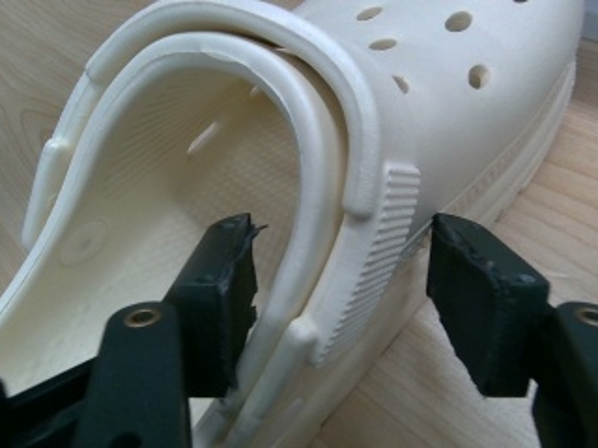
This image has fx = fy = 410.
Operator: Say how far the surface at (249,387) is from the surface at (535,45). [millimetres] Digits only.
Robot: 102
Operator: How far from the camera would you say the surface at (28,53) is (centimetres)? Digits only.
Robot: 27.9
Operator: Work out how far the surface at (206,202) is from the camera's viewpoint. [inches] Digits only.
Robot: 7.1
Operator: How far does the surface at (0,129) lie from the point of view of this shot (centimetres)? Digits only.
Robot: 24.5
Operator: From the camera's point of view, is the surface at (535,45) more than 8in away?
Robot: no
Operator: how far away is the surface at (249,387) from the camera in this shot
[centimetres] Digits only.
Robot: 7.7
